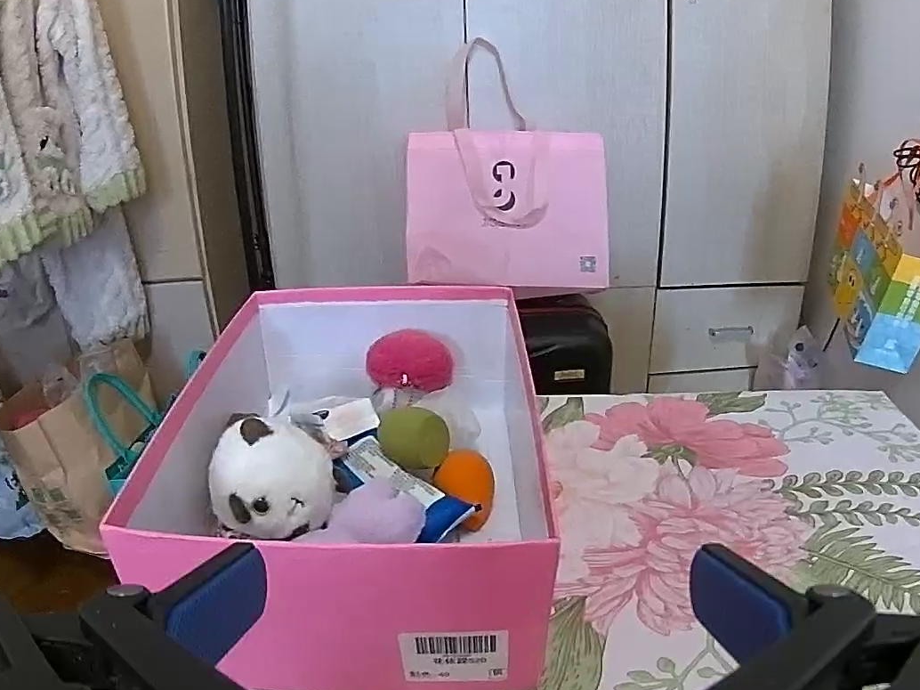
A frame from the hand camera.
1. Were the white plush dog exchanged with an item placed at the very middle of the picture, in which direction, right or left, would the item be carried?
left
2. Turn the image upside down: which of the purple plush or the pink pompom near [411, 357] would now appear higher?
the purple plush
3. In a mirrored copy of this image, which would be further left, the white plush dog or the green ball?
the green ball
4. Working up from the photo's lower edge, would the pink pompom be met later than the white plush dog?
yes
